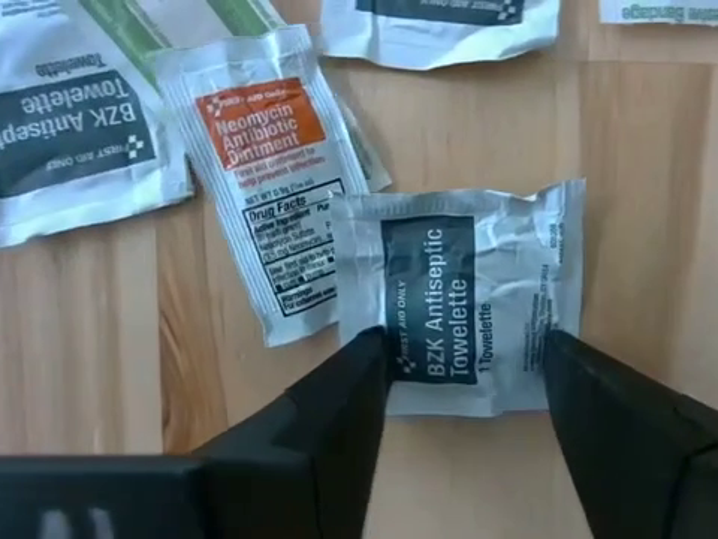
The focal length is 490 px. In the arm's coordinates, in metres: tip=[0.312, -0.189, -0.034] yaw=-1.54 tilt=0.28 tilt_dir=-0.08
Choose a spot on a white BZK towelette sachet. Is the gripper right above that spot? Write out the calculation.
White BZK towelette sachet: pixel (456, 292)
Where the gripper would land: (466, 358)
Offset right in the image ≈ -0.003 m
Offset up in the image ≈ 0.015 m
Image right, in the arm's axes = (cos(yaw), sin(yaw)) = (cos(-1.54), sin(-1.54)) = (0.031, -1.000)
Image up, in the arm's axes = (-sin(yaw), cos(yaw)) = (1.000, 0.031)
Move = offset right × image right + offset up × image up = -0.003 × (0.031, -1.000) + 0.015 × (1.000, 0.031) = (0.015, 0.003) m
Goal = tip + move = (0.312, -0.189) + (0.015, 0.003) = (0.327, -0.186) m
Distance to move = √(0.015² + 0.003²) = 0.015 m
Lined up (within 0.02 m)? 0.015 < 0.02, so yes
